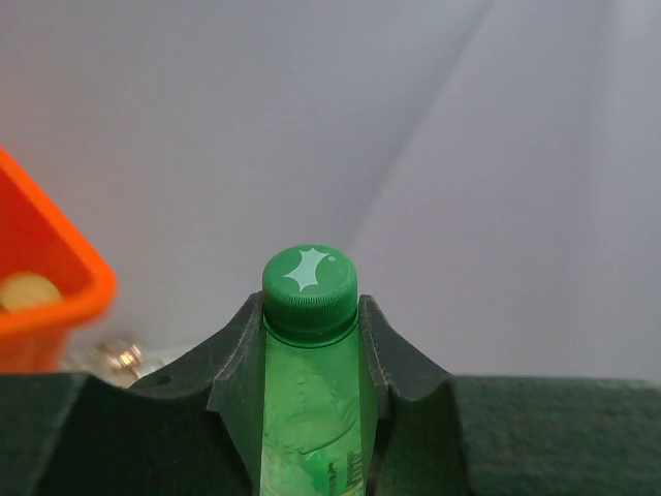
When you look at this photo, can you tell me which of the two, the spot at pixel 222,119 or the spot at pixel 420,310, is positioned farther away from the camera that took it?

The spot at pixel 420,310

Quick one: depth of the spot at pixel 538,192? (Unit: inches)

27.8 in

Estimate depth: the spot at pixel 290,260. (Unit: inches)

5.5 in

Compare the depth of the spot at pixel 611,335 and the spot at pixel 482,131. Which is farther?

The spot at pixel 482,131

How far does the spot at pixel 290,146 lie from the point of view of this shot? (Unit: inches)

27.5 in

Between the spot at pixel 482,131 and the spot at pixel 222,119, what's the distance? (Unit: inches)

19.1 in

